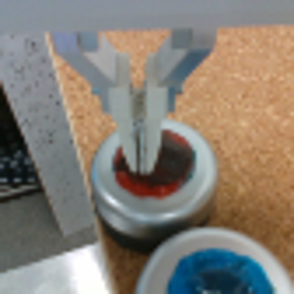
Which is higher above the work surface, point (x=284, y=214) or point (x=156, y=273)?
Point (x=156, y=273)
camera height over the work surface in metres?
0.191m
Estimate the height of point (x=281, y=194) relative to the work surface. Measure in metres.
0.000m
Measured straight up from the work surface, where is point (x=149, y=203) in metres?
0.038m
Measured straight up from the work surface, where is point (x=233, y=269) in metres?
0.045m
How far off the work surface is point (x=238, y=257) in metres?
0.044m
